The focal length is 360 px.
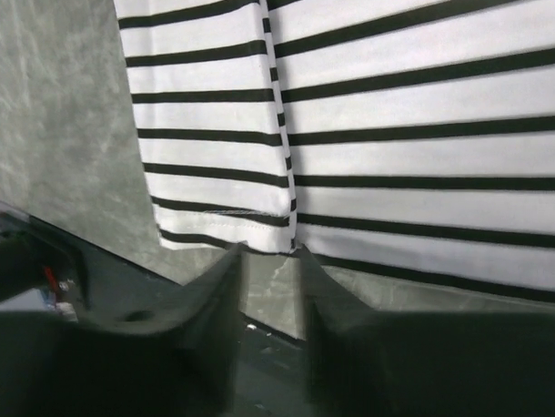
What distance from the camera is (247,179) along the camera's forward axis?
0.565ft

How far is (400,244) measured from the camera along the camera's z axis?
145mm

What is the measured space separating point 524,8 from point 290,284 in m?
0.147

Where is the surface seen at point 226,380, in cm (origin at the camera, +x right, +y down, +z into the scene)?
(-1.4, 4.8, 10.0)

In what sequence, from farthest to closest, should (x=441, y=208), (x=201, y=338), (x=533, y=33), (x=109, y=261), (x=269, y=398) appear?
1. (x=109, y=261)
2. (x=269, y=398)
3. (x=441, y=208)
4. (x=533, y=33)
5. (x=201, y=338)

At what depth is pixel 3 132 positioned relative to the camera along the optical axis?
370mm

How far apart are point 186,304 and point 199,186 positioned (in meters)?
0.117

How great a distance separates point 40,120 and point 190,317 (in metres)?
0.315

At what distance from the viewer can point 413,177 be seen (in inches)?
5.24

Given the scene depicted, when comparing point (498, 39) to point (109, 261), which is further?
point (109, 261)

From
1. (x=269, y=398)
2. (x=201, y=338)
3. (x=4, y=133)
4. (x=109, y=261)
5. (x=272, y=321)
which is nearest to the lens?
(x=201, y=338)

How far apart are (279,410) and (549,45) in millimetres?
231

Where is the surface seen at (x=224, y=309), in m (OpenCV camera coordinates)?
(-0.014, 0.027, 0.097)

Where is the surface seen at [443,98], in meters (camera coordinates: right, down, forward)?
(0.056, -0.037, 0.119)

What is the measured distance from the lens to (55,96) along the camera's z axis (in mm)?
279

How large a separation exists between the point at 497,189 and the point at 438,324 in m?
0.104

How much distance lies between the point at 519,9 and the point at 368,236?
92 mm

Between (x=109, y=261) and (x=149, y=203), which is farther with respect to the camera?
(x=109, y=261)

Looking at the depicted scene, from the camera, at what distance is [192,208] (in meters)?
0.202

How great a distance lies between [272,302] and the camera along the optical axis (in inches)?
8.02

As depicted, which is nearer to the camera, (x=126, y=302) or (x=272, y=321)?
(x=272, y=321)

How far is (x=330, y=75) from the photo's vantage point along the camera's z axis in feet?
0.458

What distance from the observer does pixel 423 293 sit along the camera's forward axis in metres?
0.146
